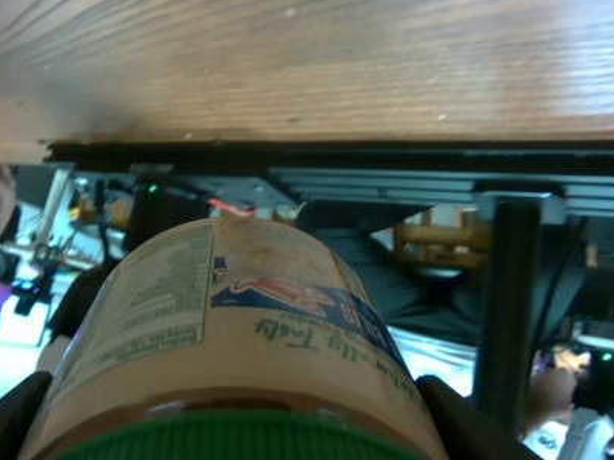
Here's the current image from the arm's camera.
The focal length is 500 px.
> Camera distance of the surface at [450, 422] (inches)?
3.1 in
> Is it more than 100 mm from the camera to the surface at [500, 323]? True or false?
True
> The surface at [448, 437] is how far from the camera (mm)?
77 mm
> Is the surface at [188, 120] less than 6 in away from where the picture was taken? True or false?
False
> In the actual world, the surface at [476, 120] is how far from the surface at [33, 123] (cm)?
36.0 cm
